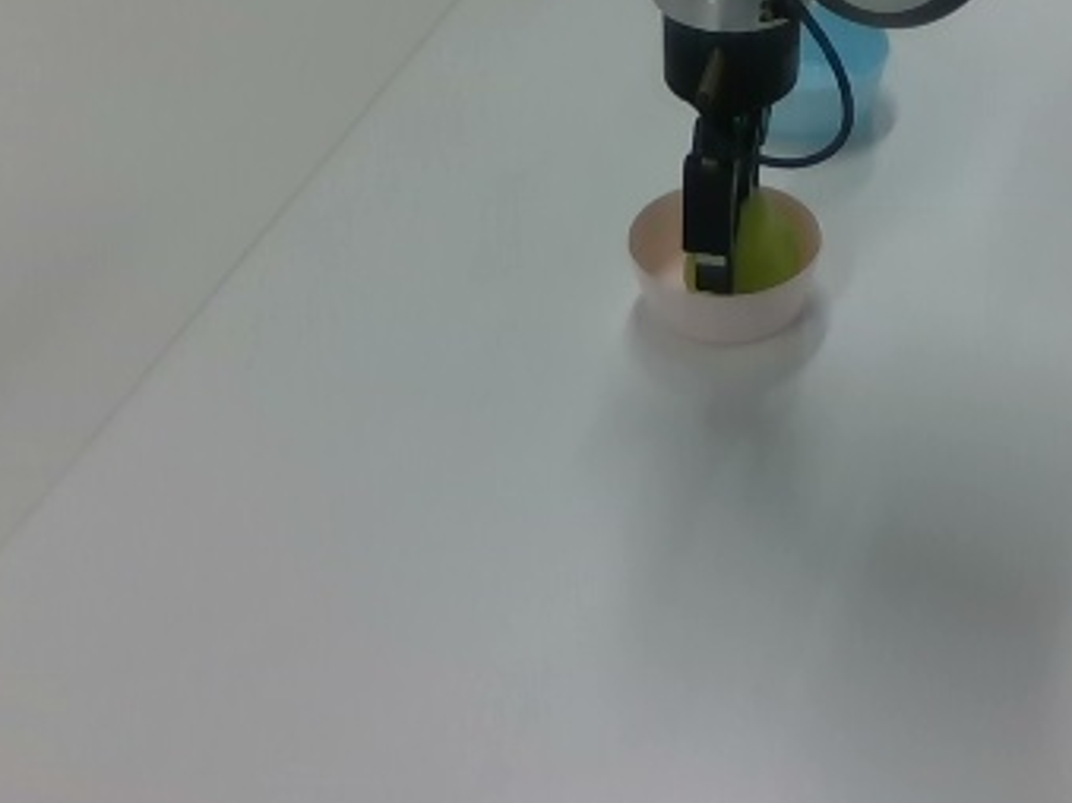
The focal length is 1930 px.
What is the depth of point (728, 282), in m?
1.082
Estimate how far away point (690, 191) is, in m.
1.022
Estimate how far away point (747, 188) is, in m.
1.053
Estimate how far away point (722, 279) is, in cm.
107.3
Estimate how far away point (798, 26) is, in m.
1.017
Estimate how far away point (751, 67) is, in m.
1.008
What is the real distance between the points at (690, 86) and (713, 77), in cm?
1.6
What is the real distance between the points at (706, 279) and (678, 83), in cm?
11.6
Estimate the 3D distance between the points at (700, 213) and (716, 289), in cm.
6.6
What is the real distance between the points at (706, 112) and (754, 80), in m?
0.032
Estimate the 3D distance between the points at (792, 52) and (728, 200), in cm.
8.5
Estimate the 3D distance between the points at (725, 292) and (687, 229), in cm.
6.7
